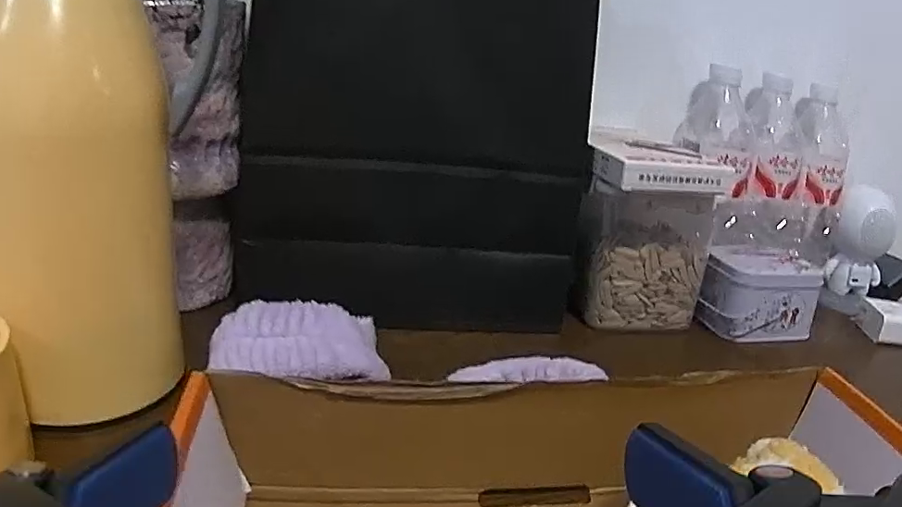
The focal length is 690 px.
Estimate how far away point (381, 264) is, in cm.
51.8
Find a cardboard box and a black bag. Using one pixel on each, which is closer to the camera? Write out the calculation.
Cardboard box: at (306, 485), depth ≈ 32.2 cm
Black bag: at (419, 38), depth ≈ 47.2 cm
Depths: 32.2 < 47.2
Answer: cardboard box
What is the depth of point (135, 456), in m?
0.120
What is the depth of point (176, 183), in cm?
47.3
